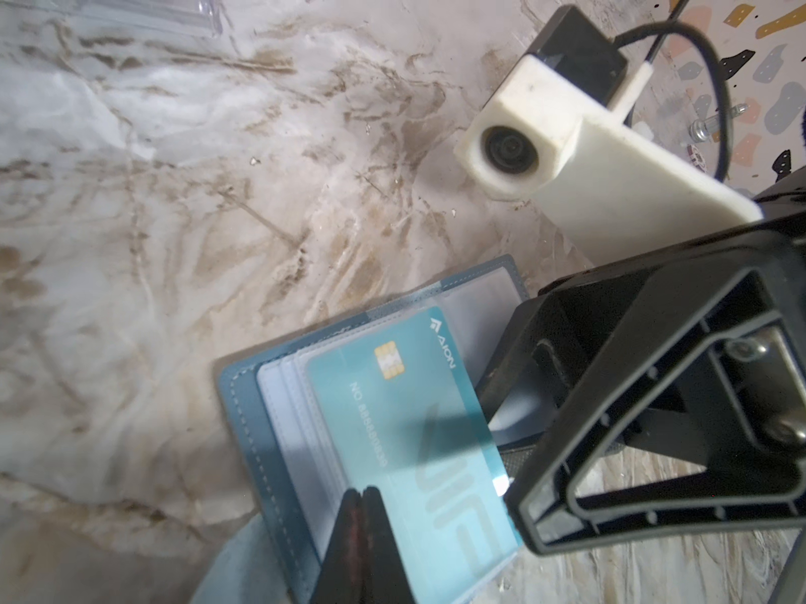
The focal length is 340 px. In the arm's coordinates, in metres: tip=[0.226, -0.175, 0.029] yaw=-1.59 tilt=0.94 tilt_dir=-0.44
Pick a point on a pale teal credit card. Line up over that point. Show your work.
Pale teal credit card: at (406, 435)
Spot straight below the gripper: (331, 498)
Offset right in the image ≈ 0.019 m
Offset up in the image ≈ 0.018 m
Image right, in the arm's axes = (cos(yaw), sin(yaw)) = (cos(-1.59), sin(-1.59)) = (-0.019, -1.000)
Image up, in the arm's axes = (-sin(yaw), cos(yaw)) = (1.000, -0.019)
Move = offset right * image right + offset up * image up = 0.019 * (-0.019, -1.000) + 0.018 * (1.000, -0.019) = (0.018, -0.019) m
Target = tip + move = (0.226, -0.175) + (0.018, -0.019) = (0.244, -0.194) m
Distance to move = sqrt(0.018^2 + (-0.019)^2) = 0.026 m
Lined up already (within 0.02 m)? 0.026 >= 0.02, so no
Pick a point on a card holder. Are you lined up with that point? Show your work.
Card holder: at (244, 419)
Spot straight below the gripper: (331, 498)
Offset right in the image ≈ -0.030 m
Offset up in the image ≈ 0.022 m
Image right, in the arm's axes = (cos(yaw), sin(yaw)) = (cos(-1.59), sin(-1.59)) = (-0.019, -1.000)
Image up, in the arm's axes = (-sin(yaw), cos(yaw)) = (1.000, -0.019)
Move = offset right * image right + offset up * image up = -0.030 * (-0.019, -1.000) + 0.022 * (1.000, -0.019) = (0.023, 0.030) m
Target = tip + move = (0.226, -0.175) + (0.023, 0.030) = (0.249, -0.145) m
Distance to move = sqrt(0.023^2 + 0.030^2) = 0.038 m
Lined up (within 0.02 m)? 0.038 >= 0.02, so no
